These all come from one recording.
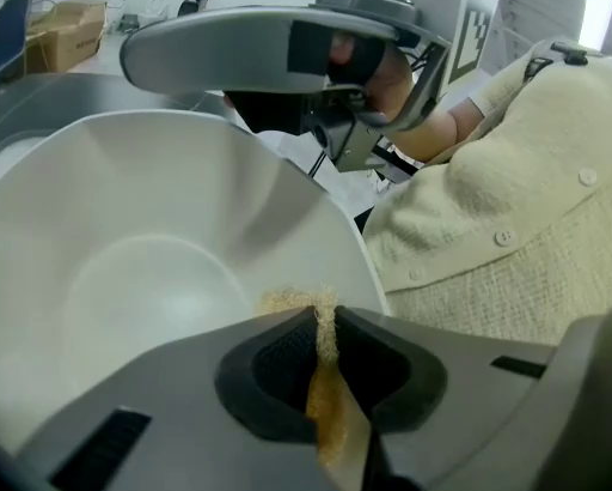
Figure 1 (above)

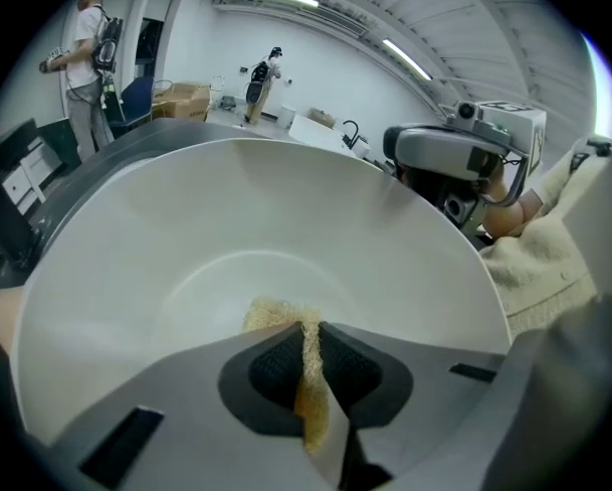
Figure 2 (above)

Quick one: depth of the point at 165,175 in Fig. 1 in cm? 13.2 centimetres, roughly.
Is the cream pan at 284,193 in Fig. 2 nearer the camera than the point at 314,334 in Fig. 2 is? no
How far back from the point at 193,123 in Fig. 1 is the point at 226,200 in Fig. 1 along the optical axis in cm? By about 4.2 centimetres.
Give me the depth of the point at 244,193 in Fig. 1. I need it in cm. It's 14.2 centimetres away.
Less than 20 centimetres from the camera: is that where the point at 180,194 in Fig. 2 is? yes
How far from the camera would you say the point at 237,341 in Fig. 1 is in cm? Maybe 5.3 centimetres.
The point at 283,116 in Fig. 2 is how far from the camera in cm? Around 266.1 centimetres.
